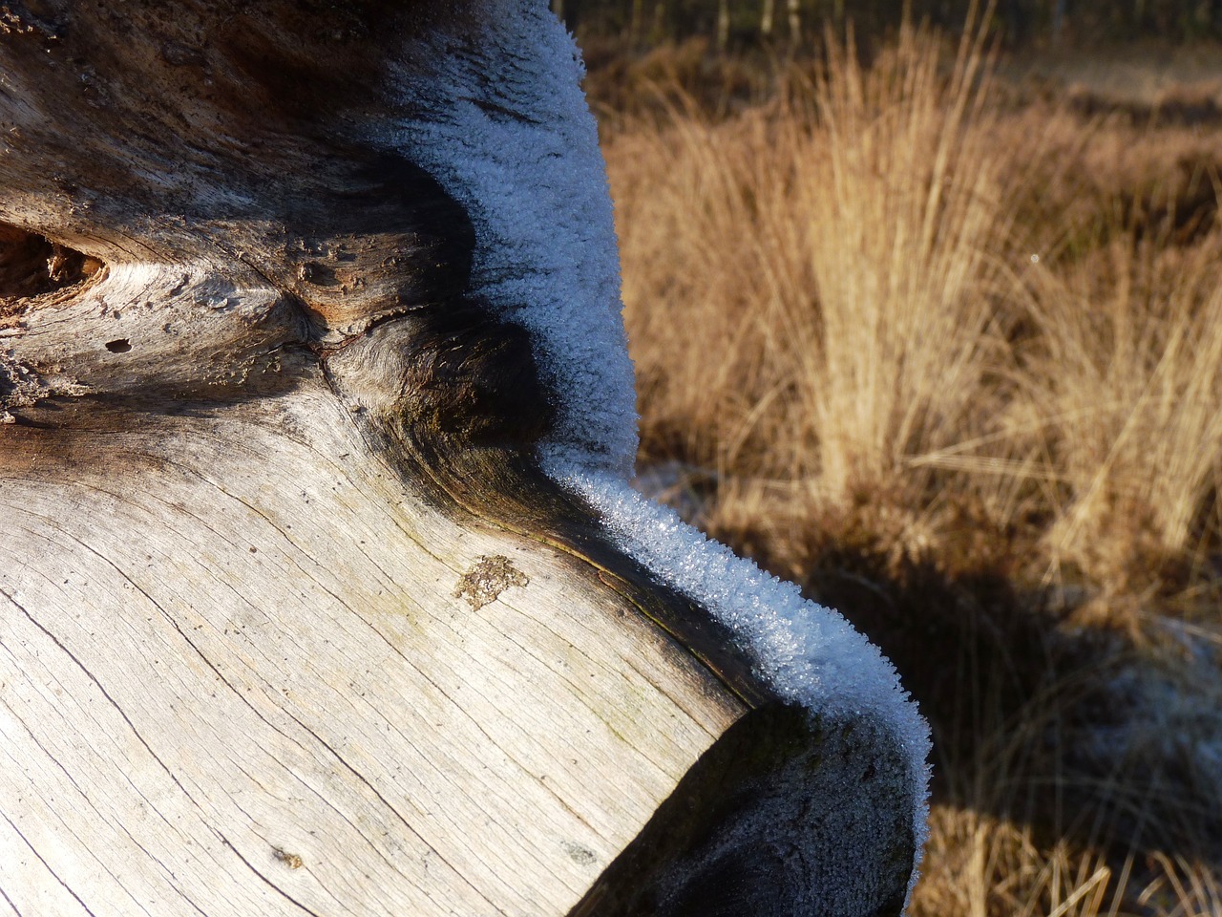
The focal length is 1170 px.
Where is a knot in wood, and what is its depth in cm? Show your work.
Location: (488, 581)
Opposite edges: (453, 596), (516, 567)
Apparent size = sqrt((516 - 453)^2 + (596 - 567)^2) = 69 px
Real size: about 2.0 cm
Depth = focal length * real size / apparent size = 1170 * 2.0 / 69 = 33.9 cm
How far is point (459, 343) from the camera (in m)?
0.381
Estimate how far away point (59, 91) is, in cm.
36.0
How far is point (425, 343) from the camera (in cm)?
37.7
